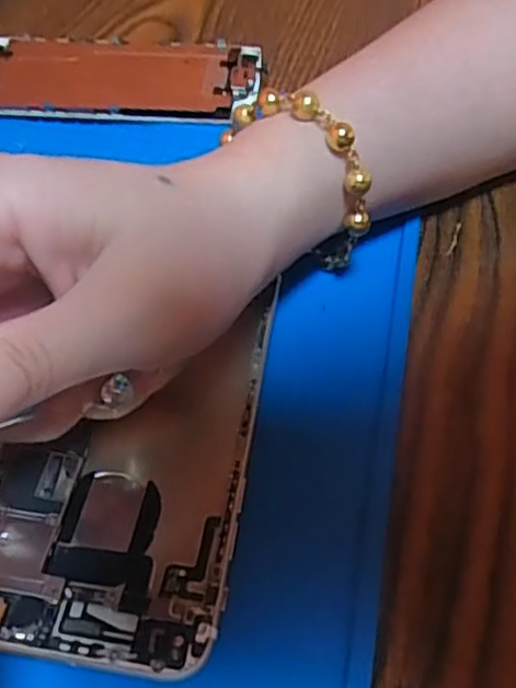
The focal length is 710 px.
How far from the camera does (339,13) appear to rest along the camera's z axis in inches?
14.55

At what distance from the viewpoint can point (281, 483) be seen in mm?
188

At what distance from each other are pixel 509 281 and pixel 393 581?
0.382 feet

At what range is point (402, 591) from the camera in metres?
0.174

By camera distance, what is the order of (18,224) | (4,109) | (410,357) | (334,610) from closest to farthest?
(18,224), (334,610), (410,357), (4,109)

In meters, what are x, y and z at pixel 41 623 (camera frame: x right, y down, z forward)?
(-0.050, 0.065, 0.163)

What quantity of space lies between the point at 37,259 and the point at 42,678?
9.2 centimetres

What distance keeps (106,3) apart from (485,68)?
229mm

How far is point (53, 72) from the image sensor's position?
1.036 feet

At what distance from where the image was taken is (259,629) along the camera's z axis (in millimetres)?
164

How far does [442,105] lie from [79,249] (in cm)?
12.8

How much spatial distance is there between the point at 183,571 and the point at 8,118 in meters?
0.214

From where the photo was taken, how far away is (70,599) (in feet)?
0.547

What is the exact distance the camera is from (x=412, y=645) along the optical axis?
6.55 inches

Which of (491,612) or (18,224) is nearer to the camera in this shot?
(18,224)

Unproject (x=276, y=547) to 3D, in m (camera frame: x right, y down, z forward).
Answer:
(0.005, 0.050, 0.177)

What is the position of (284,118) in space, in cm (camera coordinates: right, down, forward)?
(0.8, -6.6, 20.7)

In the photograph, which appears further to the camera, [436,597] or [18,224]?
[436,597]

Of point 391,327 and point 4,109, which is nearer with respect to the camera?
point 391,327

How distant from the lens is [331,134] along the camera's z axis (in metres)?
0.201

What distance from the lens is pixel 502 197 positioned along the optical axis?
0.271 meters

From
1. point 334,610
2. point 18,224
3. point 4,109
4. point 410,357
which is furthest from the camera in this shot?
point 4,109

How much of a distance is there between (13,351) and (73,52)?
0.232 metres
